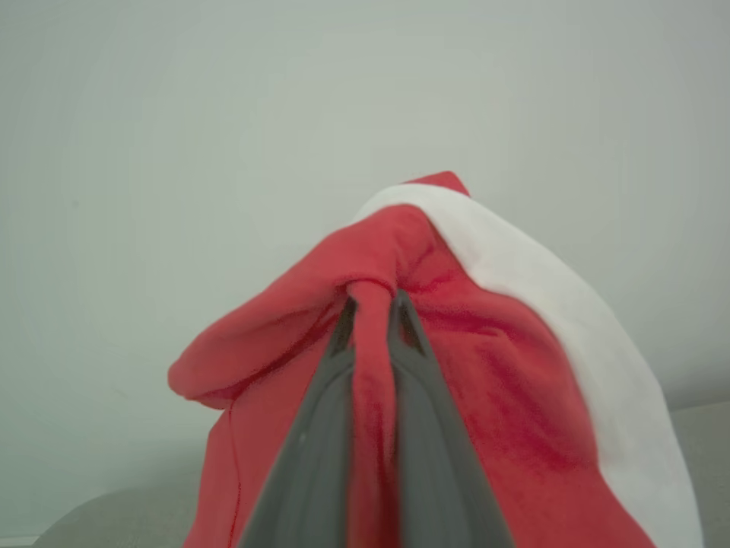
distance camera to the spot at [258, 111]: 13.5 inches
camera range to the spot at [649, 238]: 17.5 inches
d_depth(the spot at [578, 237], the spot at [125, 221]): 2.6 inches
